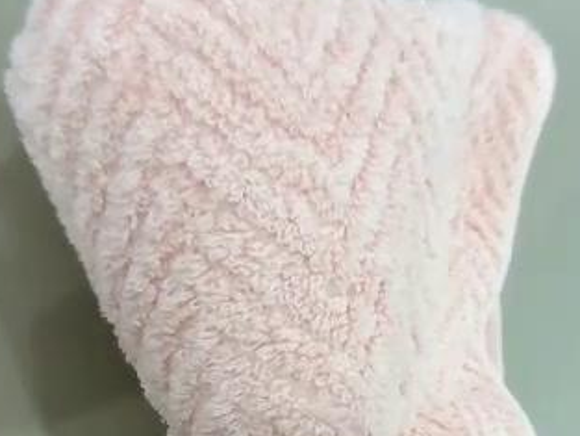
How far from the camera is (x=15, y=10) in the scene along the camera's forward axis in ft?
0.553

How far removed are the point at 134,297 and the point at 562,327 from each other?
38.7 cm

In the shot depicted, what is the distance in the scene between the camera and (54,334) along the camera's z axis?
17.4cm

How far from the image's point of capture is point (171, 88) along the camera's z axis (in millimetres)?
108

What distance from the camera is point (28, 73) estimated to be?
10.8 centimetres

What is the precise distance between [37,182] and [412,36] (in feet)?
0.341

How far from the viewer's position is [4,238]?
0.542 ft

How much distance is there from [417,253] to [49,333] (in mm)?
104

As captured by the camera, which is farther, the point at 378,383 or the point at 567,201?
the point at 567,201

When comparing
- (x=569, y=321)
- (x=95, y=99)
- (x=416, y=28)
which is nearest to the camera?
(x=95, y=99)

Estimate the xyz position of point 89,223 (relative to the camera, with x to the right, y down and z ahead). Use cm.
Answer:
(-3.3, 0.0, 10.9)

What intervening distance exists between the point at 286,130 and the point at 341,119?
0.012 meters

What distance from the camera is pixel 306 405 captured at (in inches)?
4.40

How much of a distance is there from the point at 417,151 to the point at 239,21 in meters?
0.042

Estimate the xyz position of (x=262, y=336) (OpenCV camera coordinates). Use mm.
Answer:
(-5, 20, 112)

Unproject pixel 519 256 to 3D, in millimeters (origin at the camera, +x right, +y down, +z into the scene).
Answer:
(134, 20, 377)

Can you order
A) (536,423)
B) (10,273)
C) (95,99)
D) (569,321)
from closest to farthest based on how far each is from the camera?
(95,99)
(10,273)
(536,423)
(569,321)

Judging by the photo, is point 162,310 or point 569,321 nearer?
point 162,310

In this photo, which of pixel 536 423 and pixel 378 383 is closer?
pixel 378 383

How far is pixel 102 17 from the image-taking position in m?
0.107

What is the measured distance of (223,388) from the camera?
0.111 meters

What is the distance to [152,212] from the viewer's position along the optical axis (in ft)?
0.356
